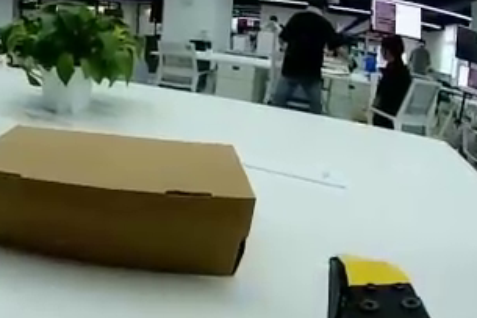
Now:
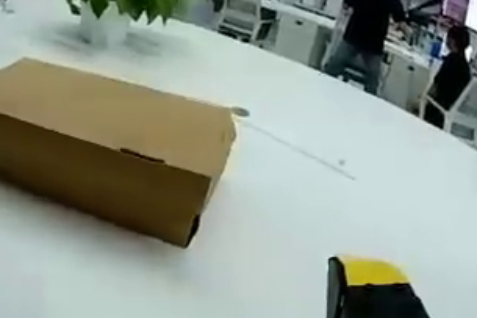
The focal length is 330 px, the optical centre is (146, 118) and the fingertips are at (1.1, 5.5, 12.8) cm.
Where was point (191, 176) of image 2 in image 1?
[236, 202]
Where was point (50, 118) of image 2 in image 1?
[75, 175]
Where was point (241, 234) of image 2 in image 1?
[271, 253]
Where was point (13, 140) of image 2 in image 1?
[31, 204]
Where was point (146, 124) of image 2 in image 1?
[170, 168]
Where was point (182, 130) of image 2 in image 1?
[200, 168]
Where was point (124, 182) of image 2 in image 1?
[157, 225]
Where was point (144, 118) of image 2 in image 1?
[164, 163]
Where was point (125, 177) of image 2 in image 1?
[159, 220]
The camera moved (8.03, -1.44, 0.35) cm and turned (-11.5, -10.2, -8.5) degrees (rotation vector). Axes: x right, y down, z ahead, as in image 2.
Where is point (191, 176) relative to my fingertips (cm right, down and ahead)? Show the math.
Match in image 1: (236, 202)
Lens distortion: small
With the camera's turn undone = (236, 202) rotated by (11.5, 10.2, 8.5) degrees = (289, 154)
Parallax in x = 289 - 191 = 98 px
Pixels from centre = 289 - 146 = 143 px
Depth = (focal length * move right - pixels from centre * move ahead) / parallax = (330 * 8.03 - 143 * 0.35) / 98 = (2649.9 - 50.05) / 98 = 2599.85 / 98 = 26.5 cm
Right of the camera = (x - centre x) * depth / focal length = (191 - 146) * 26.5 / 330 = 3.6 cm
Down from the camera = (y - centre y) * depth / focal length = (176 - 118) * 26.5 / 330 = 4.7 cm
Offset = (right, down, depth) - fingertips = (3.6, 4.7, 26.5) - (1.1, 5.5, 12.8) = (2.5, -0.8, 13.7) cm
Between the fingers? no
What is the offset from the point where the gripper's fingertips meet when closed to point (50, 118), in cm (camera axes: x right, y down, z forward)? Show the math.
Match in image 1: (75, 175)
Lens distortion: small
With the camera's turn undone = (75, 175) rotated by (11.5, 10.2, 8.5) degrees = (133, 101)
Parallax in x = 133 - 50 = 83 px
Pixels from centre = 133 - 146 = -13 px
Depth = (focal length * move right - pixels from centre * move ahead) / parallax = (330 * 8.03 - (-13) * 0.35) / 83 = (2649.9 - (-4.55)) / 83 = 2654.45 / 83 = 32.0 cm
Right of the camera ≈ -9.5 cm
Down from the camera ≈ 0.0 cm
Offset = (right, down, depth) - fingertips = (-9.5, 0.0, 32.0) - (1.1, 5.5, 12.8) = (-10.6, -5.5, 19.2) cm
Between the fingers? no
